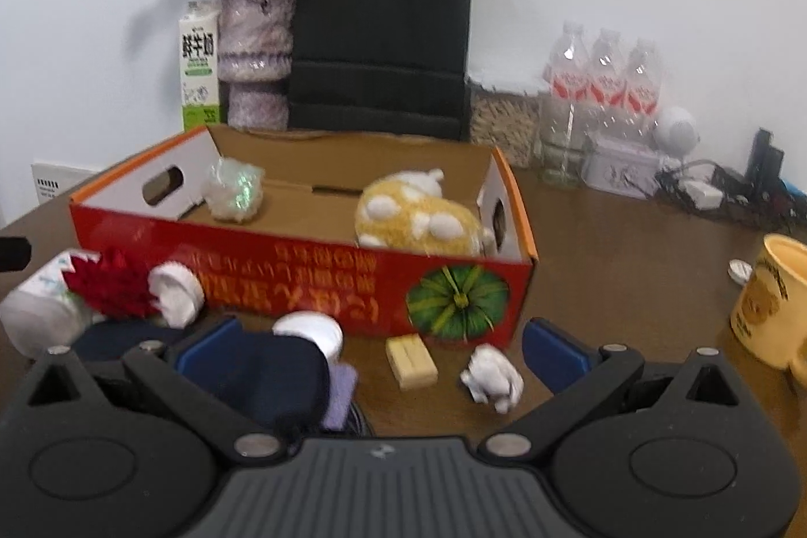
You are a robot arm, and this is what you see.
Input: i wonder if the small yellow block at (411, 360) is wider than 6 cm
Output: no
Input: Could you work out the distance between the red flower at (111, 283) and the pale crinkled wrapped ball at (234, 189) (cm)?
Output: About 17.9 cm apart.
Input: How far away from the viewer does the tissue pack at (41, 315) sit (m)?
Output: 0.193 m.
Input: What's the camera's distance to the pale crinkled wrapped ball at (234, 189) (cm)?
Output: Estimated at 36.5 cm.
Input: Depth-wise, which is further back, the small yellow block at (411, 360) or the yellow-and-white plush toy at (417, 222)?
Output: The yellow-and-white plush toy sits farther back.
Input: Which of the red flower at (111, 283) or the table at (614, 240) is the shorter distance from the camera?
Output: That would be the red flower.
